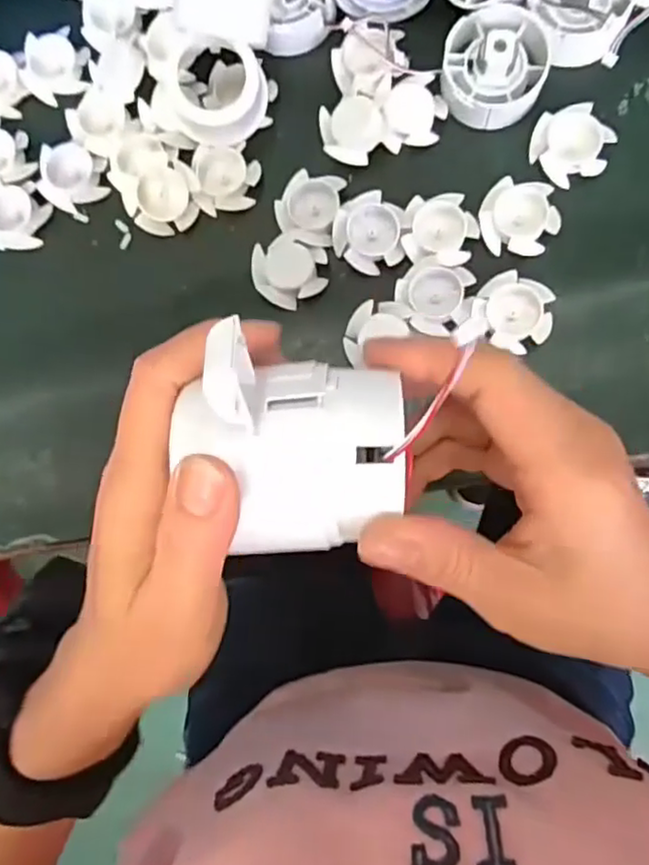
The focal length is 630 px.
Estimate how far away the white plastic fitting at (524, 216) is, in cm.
33.5
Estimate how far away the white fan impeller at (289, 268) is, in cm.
34.6
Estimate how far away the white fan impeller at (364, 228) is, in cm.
34.0
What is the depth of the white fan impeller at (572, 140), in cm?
33.4
